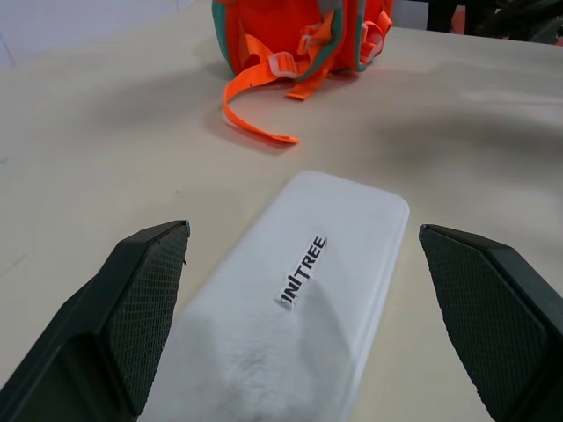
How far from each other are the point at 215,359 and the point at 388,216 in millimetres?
119

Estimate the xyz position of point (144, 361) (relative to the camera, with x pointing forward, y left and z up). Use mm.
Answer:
(71, 28, -31)

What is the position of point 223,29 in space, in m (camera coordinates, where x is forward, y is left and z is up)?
(0.356, 0.060, 0.190)

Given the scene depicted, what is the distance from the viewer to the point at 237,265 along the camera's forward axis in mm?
166

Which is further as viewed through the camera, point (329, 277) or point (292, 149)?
point (292, 149)

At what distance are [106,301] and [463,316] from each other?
0.077 m

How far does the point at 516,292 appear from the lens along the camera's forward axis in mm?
65

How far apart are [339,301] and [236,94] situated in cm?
28.0

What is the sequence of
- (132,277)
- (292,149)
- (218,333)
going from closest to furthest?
(132,277), (218,333), (292,149)

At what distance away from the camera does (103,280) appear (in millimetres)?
65

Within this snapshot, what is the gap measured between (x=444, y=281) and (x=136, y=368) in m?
0.076

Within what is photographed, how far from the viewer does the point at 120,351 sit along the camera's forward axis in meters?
0.062

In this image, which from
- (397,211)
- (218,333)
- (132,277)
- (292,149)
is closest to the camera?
(132,277)

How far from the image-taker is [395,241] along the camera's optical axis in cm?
18.1

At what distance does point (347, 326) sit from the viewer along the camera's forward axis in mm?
143

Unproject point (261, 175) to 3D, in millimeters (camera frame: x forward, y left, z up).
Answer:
(247, 14, 26)

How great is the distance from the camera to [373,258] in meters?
0.171

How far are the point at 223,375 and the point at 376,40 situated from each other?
0.382 meters

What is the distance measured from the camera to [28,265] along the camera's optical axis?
0.189 meters

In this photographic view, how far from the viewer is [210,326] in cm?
14.2

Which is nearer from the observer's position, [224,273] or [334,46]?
[224,273]

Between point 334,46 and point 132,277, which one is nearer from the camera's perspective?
point 132,277
